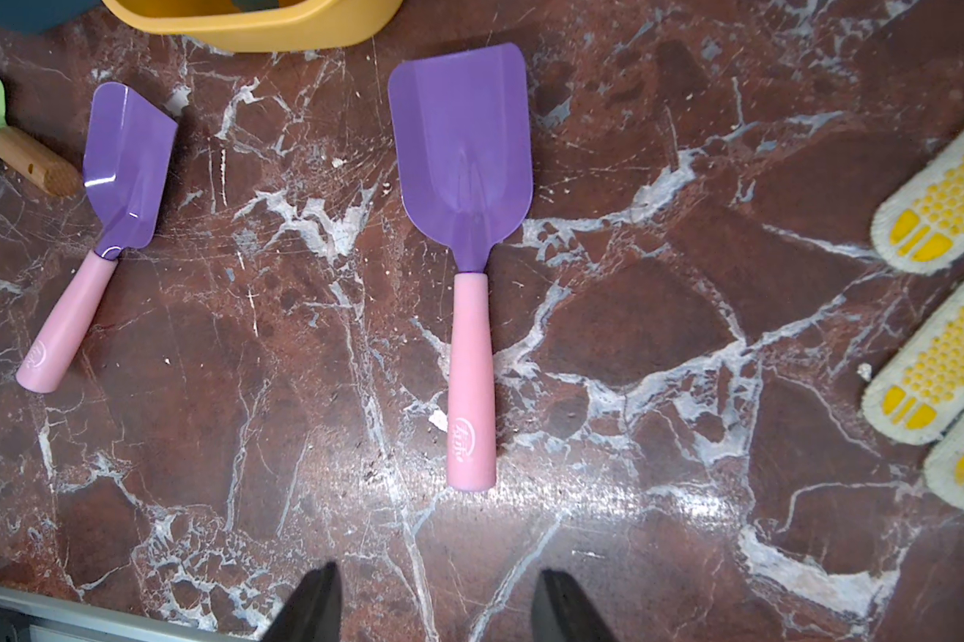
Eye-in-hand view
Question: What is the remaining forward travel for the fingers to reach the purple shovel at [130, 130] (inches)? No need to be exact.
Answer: 10 in.

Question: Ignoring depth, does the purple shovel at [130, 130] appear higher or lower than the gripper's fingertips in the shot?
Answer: Higher.

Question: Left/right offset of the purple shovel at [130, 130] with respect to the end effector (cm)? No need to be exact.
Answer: Left: 19 cm.

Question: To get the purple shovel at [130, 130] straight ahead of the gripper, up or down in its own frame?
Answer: Up.

